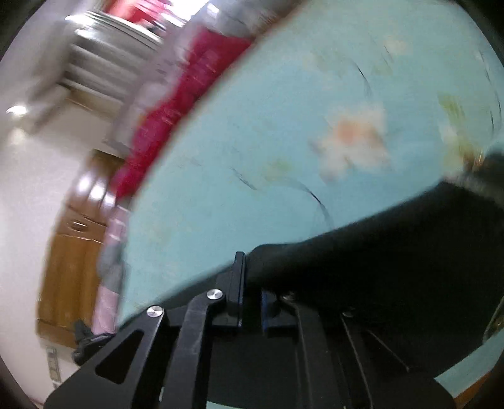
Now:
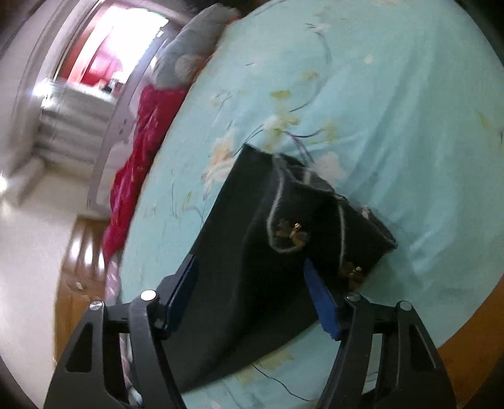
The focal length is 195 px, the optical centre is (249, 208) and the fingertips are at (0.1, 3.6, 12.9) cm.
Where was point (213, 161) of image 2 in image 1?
[334, 134]
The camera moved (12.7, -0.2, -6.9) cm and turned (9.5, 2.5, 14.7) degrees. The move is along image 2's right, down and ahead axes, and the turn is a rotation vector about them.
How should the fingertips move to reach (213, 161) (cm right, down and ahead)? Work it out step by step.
In image 1: (334, 134)
Lens distortion: too large to triangulate
Depth by eye ≈ 28.6 cm
Right of the camera ≈ -5.5 cm
Down from the camera ≈ -7.0 cm
Offset = (right, down, depth) − fingertips = (-5.5, -7.0, 28.6) − (0.1, 3.6, 12.9) = (-5.6, -10.6, 15.7) cm
Would the fingertips close on that exact spot? no
